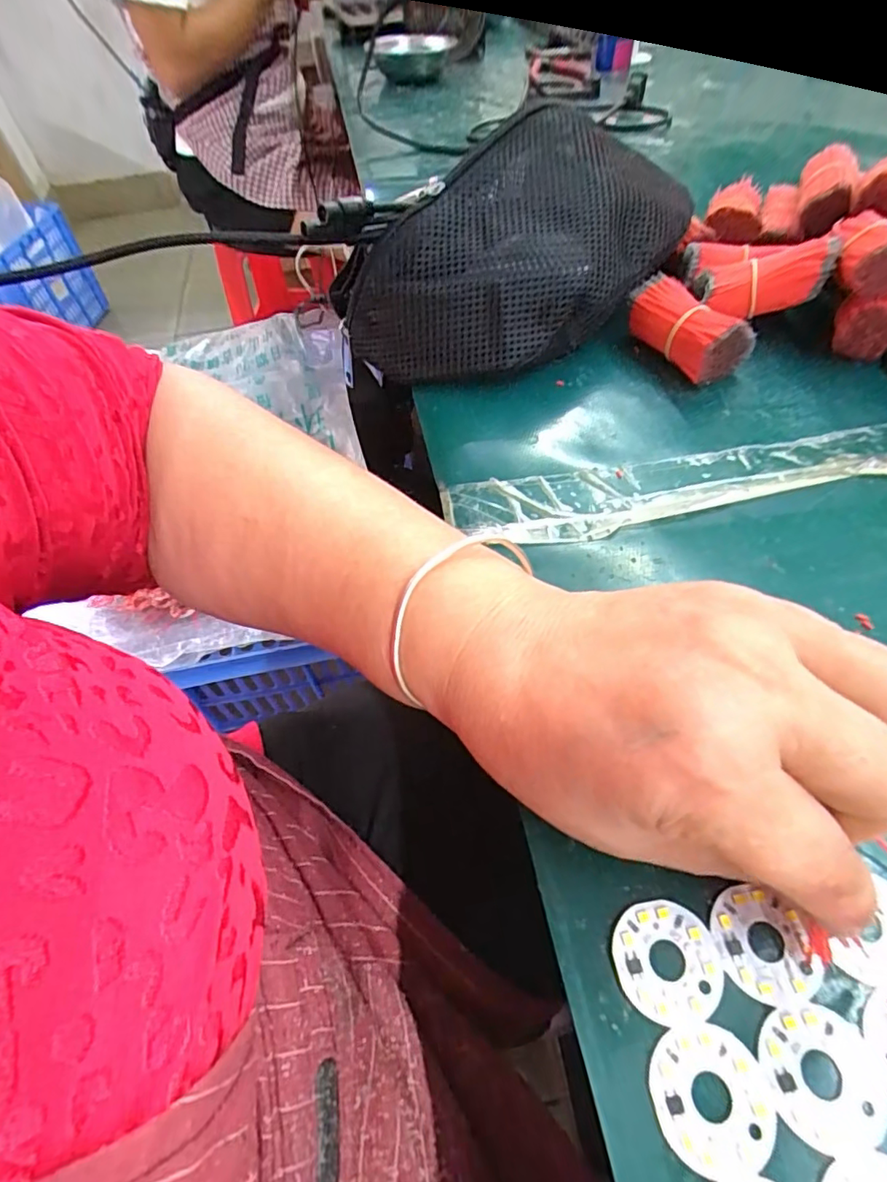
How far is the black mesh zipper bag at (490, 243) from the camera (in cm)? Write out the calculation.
Endpoints: (385, 375), (636, 150)
True span ~ 20.3 cm
Span in pixels = sqrt((636 - 385)**2 + (375 - 150)**2) = 337 px
Focal length ~ 550 px
Distance = focal length * true span / span in pixels = 550 * 20.3 / 337 = 33.1 cm
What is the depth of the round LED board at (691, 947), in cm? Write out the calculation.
Endpoints: (667, 900), (667, 1027)
True span ~ 3.8 cm
Span in pixels = 1027 - 900 = 127 px
Distance = focal length * true span / span in pixels = 550 * 3.8 / 127 = 16.5 cm
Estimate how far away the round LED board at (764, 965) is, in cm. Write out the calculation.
Endpoints: (732, 886), (795, 1007)
True span ~ 4.1 cm
Span in pixels = sqrt((795 - 732)**2 + (1007 - 886)**2) = 136 px
Distance = focal length * true span / span in pixels = 550 * 4.1 / 136 = 16.6 cm
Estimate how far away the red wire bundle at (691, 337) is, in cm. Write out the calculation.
Endpoints: (639, 289), (737, 367)
True span ~ 7.5 cm
Span in pixels = sqrt((737 - 639)**2 + (367 - 289)**2) = 125 px
Distance = focal length * true span / span in pixels = 550 * 7.5 / 125 = 33.0 cm
